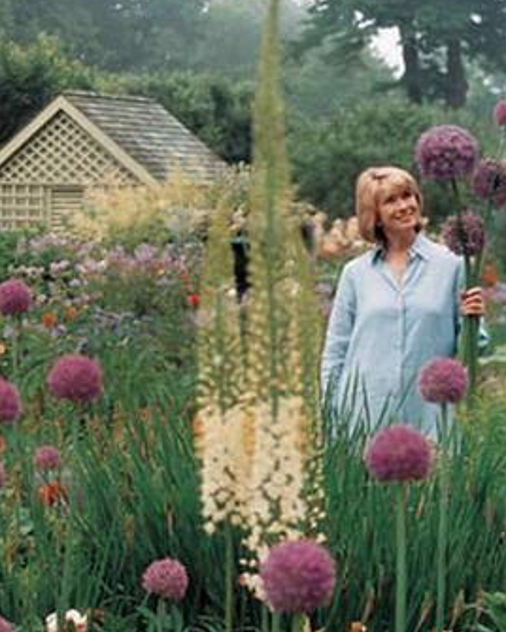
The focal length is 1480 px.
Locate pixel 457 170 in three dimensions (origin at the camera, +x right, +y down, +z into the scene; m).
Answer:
(0.64, -0.45, 4.73)

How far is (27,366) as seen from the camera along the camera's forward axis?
8580 mm

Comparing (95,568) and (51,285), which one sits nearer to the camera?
(95,568)

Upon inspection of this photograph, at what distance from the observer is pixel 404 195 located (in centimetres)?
562

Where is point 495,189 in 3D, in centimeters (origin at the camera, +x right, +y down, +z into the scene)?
(81, -42, 506)

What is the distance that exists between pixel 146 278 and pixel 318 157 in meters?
15.7

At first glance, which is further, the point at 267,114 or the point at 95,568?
the point at 95,568

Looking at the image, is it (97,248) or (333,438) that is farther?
(97,248)

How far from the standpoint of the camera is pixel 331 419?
425 centimetres

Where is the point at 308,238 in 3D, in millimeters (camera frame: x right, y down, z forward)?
(597, -829, 16237)

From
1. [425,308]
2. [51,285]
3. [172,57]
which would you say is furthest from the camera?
[172,57]

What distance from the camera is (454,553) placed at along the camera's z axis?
3.65m

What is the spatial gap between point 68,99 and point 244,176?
9.93ft

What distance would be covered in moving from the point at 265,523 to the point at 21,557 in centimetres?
212

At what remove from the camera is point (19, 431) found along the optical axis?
16.4 feet

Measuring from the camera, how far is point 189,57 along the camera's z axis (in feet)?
202

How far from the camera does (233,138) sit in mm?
31517

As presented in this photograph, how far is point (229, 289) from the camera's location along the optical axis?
6.74 ft

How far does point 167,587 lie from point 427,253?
10.7 feet

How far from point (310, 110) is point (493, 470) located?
187ft

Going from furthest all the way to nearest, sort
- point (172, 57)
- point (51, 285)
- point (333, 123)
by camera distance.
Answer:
point (172, 57)
point (333, 123)
point (51, 285)

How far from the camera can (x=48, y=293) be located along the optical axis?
1188 cm

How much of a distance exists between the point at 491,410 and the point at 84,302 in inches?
220
